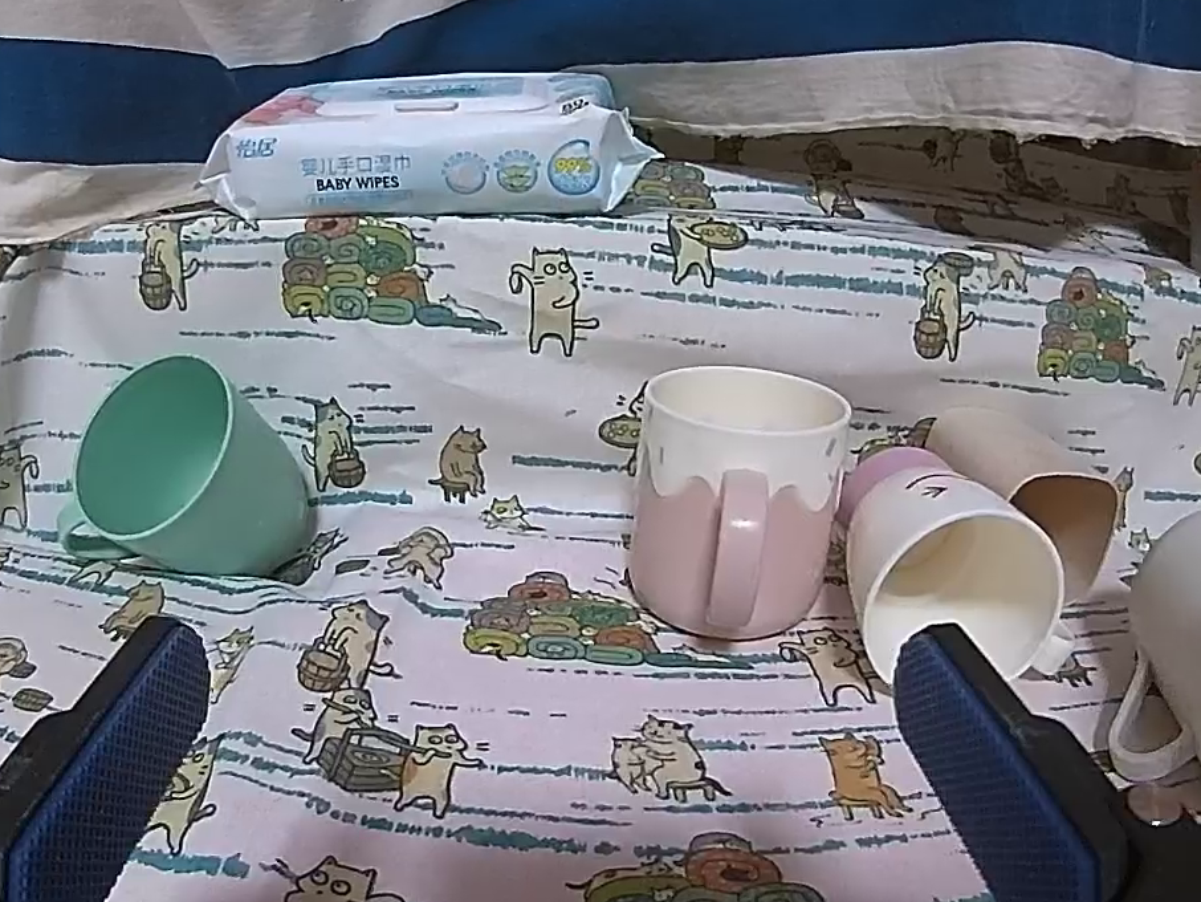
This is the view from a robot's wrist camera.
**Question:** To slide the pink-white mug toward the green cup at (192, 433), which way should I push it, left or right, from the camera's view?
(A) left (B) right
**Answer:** A

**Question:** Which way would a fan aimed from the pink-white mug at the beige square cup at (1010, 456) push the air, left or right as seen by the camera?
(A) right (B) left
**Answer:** A

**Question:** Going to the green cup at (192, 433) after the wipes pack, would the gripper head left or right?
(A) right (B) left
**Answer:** B

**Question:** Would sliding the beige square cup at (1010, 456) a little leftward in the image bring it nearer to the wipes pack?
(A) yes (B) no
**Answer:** A

